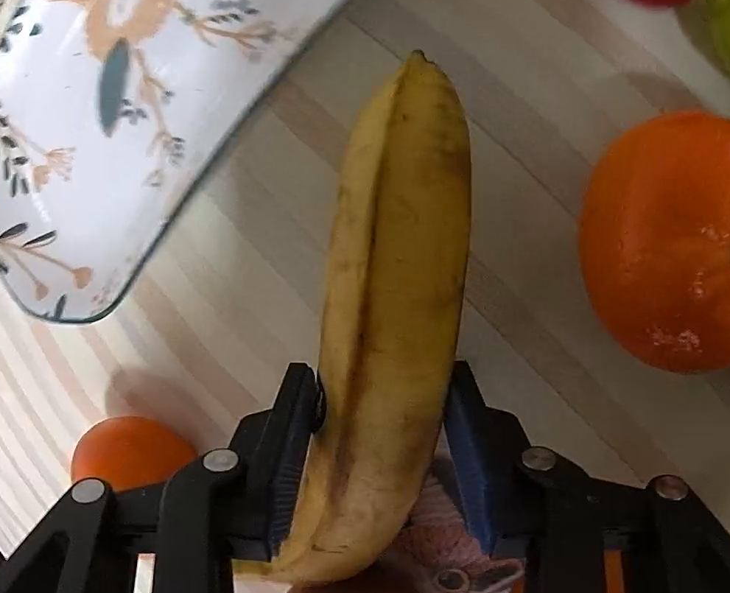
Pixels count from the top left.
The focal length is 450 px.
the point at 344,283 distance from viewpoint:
0.10 meters
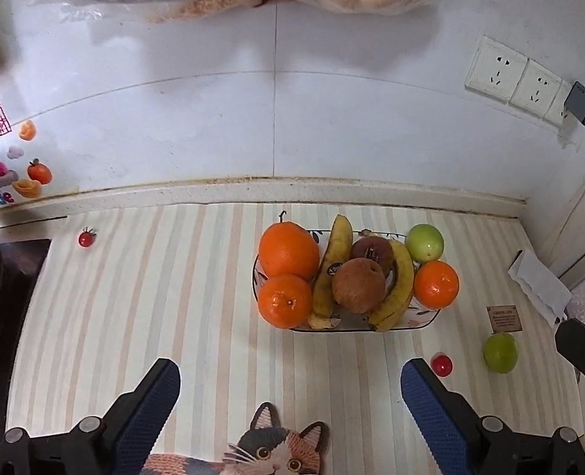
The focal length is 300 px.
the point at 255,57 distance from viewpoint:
0.33 meters
